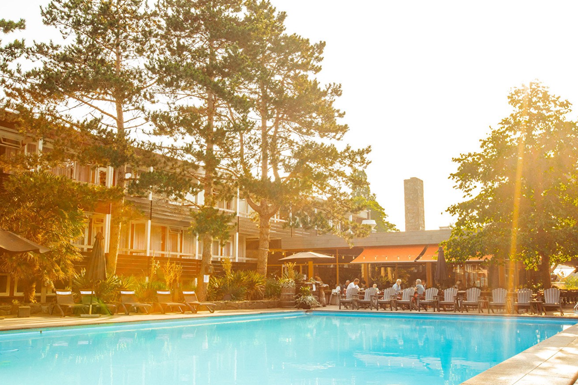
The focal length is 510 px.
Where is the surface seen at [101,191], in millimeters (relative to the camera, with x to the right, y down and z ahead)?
(-5529, -26, 14877)

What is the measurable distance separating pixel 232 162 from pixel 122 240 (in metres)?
7.33

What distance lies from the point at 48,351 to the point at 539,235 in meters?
15.7

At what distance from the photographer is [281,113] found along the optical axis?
66.7 feet

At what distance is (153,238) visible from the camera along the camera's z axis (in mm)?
23845

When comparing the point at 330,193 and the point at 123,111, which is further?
the point at 330,193

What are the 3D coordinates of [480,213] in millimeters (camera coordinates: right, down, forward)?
(7313, 813, 19544)

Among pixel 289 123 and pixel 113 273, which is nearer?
pixel 113 273

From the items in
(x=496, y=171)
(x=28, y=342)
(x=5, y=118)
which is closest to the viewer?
(x=28, y=342)

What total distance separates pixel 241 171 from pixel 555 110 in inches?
473

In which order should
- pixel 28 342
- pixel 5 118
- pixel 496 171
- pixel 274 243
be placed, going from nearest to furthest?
1. pixel 28 342
2. pixel 5 118
3. pixel 496 171
4. pixel 274 243

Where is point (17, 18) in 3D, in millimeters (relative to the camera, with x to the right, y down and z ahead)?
(-7734, -4965, 14404)

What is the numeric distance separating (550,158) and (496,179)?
6.39ft

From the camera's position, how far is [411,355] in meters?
9.39

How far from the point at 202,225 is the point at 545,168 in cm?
1202

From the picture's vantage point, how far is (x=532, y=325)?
47.3ft

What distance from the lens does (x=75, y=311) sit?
14.0m

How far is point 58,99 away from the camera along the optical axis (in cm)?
1585

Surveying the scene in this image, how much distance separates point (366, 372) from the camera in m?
7.62

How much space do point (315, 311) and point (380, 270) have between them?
7666 millimetres

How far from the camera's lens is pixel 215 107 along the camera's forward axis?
1841 cm

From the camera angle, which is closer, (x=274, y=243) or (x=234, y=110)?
(x=234, y=110)

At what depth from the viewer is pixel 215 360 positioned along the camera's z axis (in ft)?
27.9
